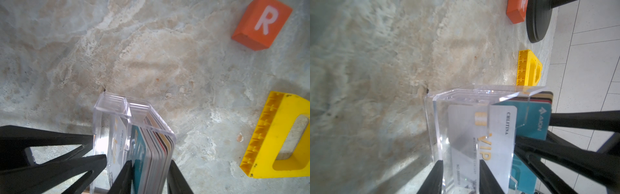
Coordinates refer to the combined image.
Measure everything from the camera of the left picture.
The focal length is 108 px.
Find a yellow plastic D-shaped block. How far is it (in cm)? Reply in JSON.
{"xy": [268, 134], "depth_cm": 11.6}
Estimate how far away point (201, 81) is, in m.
0.123
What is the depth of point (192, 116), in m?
0.134
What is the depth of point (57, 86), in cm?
13.8
